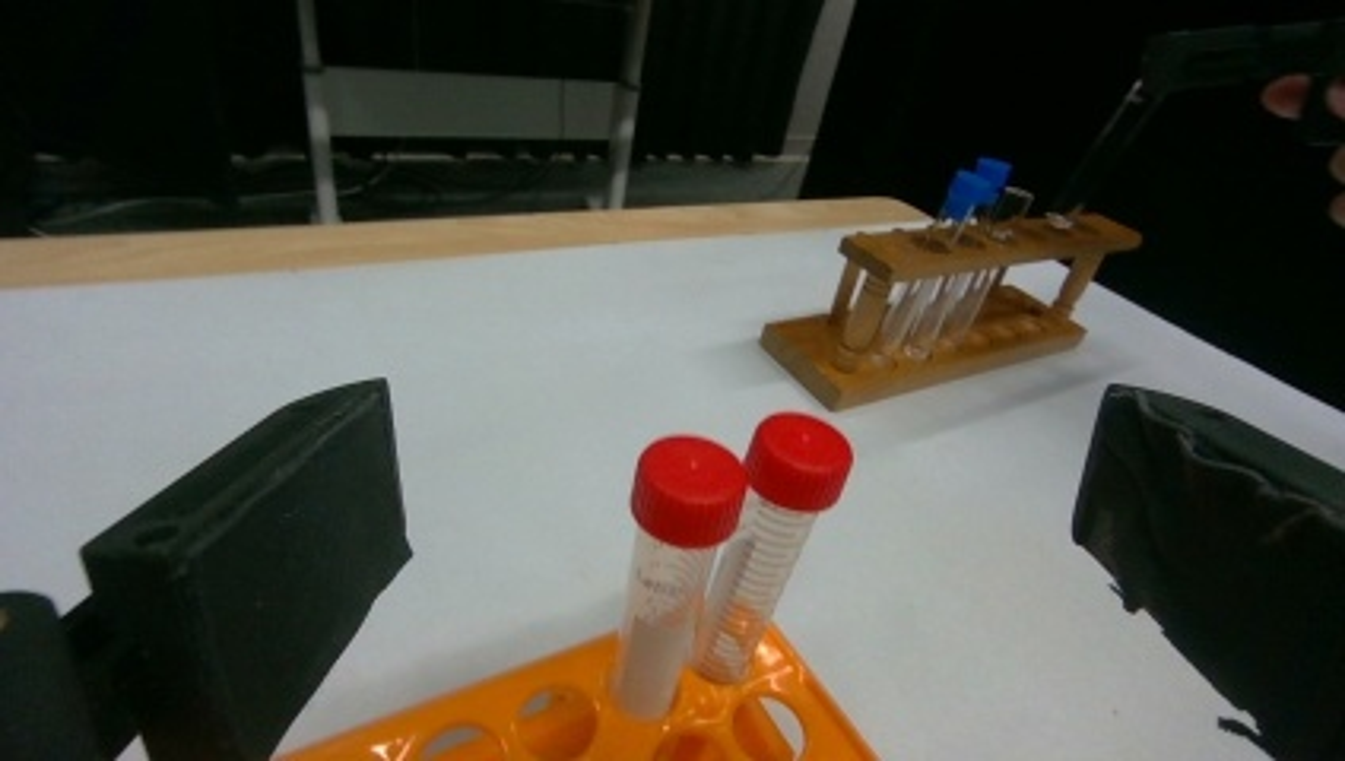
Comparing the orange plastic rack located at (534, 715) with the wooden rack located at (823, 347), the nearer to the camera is the orange plastic rack.
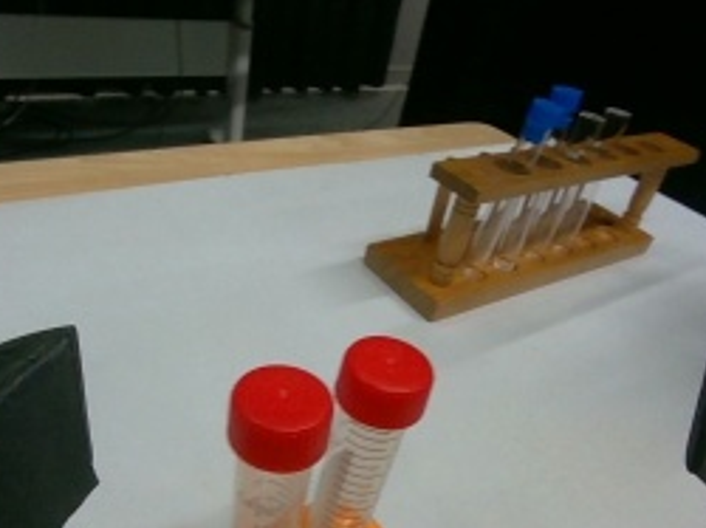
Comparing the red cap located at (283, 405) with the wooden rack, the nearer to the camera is the red cap.
